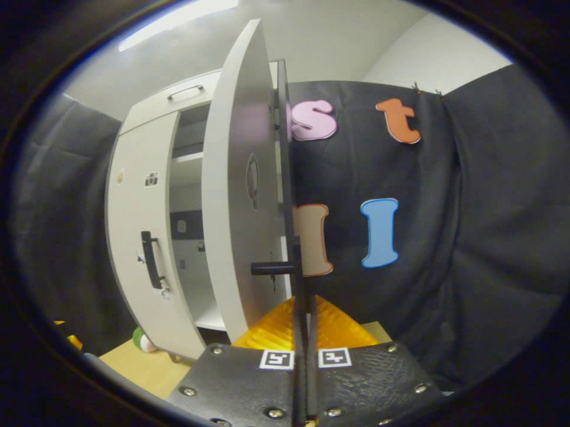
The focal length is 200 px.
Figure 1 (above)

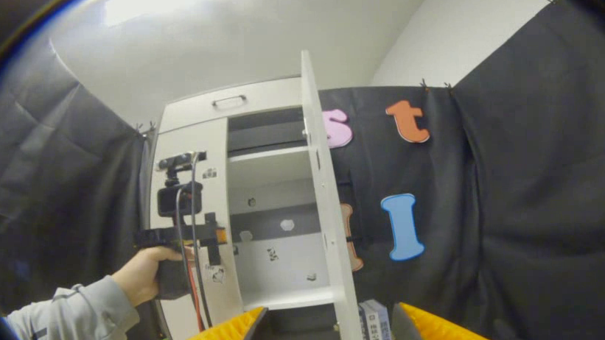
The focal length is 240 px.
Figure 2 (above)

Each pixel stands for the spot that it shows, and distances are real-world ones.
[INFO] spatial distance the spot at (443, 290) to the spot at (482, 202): 52.9 centimeters
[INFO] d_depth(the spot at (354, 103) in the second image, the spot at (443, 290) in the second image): 40.3 centimeters
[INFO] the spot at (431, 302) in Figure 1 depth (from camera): 67.0 centimeters
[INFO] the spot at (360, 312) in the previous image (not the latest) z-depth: 72.0 centimeters
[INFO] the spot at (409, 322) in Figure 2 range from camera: 10.0 centimeters
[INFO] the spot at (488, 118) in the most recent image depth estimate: 88.4 centimeters
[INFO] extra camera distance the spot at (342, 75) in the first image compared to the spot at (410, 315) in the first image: 17.7 centimeters
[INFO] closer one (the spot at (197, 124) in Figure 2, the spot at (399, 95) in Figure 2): the spot at (197, 124) in Figure 2
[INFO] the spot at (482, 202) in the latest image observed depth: 91.1 centimeters
